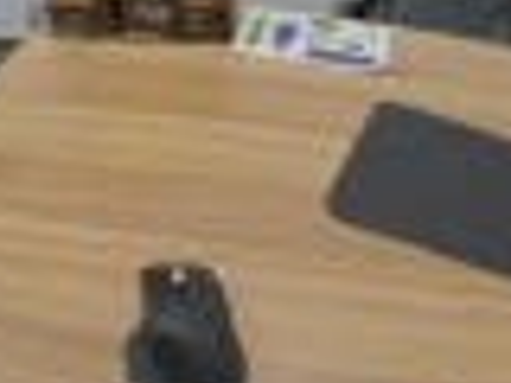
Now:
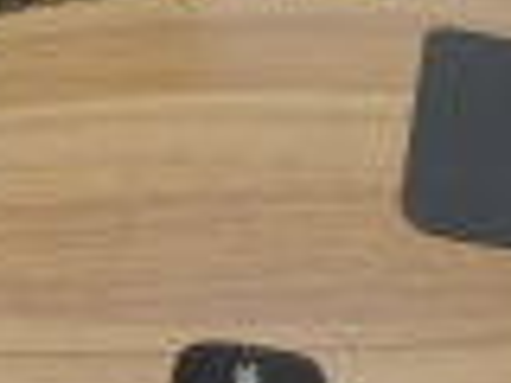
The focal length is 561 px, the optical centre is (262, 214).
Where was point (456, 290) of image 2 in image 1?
[343, 249]
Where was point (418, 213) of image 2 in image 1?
[334, 207]
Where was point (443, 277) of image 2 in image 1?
[338, 241]
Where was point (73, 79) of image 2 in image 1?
[145, 100]
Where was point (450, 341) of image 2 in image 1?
[332, 271]
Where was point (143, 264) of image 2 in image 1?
[177, 210]
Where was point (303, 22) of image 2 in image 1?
[298, 86]
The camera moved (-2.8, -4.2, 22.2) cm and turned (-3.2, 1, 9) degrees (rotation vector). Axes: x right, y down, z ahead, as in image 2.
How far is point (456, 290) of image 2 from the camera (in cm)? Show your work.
Same point in image 1: (343, 249)
Lens distortion: too large to triangulate
Depth ≈ 24.4 cm
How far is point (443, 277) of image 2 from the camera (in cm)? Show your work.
Same point in image 1: (338, 241)
Lens distortion: too large to triangulate
Depth ≈ 24.9 cm
